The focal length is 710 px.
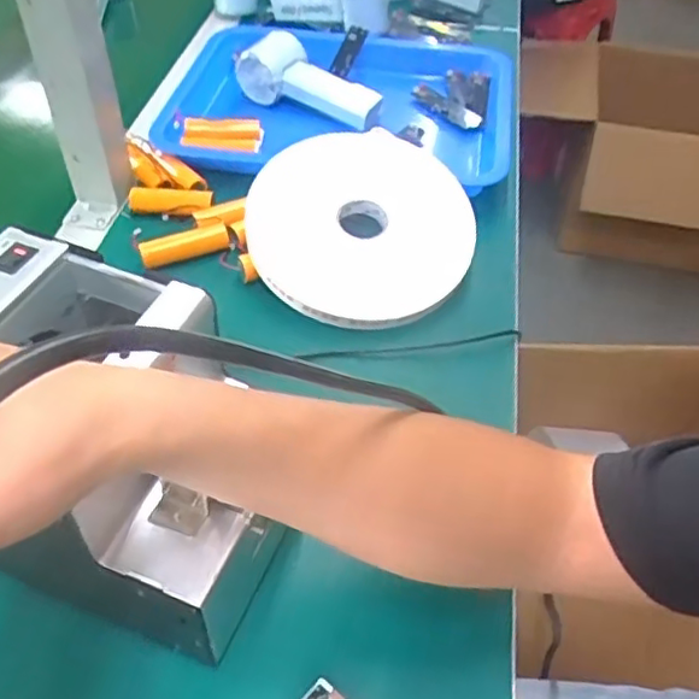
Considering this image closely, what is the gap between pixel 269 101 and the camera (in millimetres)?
749

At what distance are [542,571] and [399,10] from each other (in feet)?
2.586

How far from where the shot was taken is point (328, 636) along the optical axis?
364 millimetres

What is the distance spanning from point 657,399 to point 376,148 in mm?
743

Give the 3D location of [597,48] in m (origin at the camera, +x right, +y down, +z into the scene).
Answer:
(0.591, -0.717, 1.689)

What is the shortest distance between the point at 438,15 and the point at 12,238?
716 mm

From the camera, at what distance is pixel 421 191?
1.893ft

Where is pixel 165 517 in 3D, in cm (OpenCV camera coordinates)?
(-8.9, 8.1, 34.2)

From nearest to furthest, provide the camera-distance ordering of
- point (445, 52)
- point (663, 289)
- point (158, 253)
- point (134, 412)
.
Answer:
point (134, 412) → point (158, 253) → point (445, 52) → point (663, 289)

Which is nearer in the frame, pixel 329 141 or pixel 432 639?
pixel 432 639

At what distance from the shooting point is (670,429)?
116.2 centimetres

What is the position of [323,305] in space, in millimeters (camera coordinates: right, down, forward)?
(-20, -33, 534)

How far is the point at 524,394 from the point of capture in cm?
114.0

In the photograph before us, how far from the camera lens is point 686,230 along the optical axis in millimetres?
1544

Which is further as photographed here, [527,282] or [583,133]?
[527,282]

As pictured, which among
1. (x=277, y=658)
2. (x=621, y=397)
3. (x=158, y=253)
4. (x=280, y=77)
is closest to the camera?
(x=277, y=658)

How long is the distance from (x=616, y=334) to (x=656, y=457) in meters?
1.686

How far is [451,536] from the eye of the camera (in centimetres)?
32.9

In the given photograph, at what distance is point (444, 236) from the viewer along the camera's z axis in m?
0.557

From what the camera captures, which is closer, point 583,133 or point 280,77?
point 280,77

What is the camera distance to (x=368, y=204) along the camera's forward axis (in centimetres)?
57.6

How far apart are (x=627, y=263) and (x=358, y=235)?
132.2cm

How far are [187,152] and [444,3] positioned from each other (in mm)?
467
